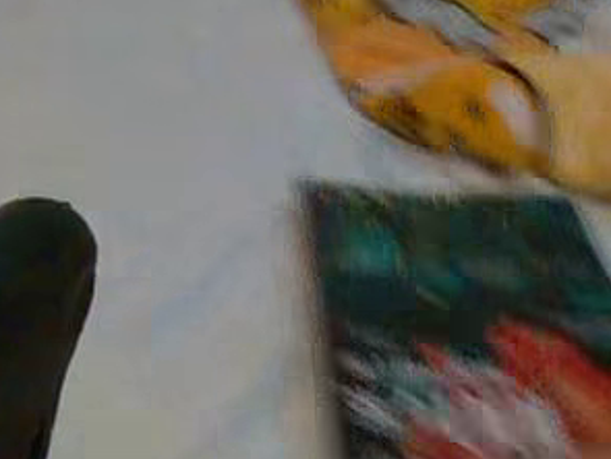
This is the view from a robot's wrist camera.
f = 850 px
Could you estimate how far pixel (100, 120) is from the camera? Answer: ~468 mm
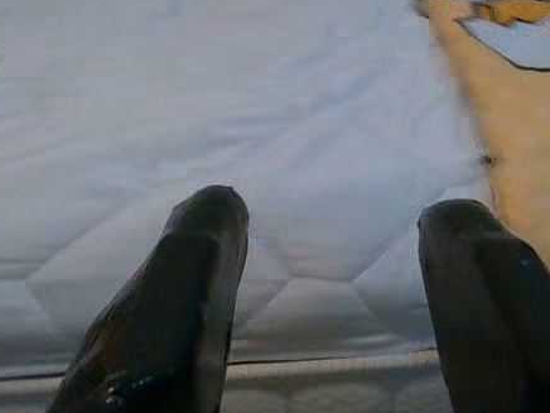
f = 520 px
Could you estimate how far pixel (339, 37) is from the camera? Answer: ~467 mm
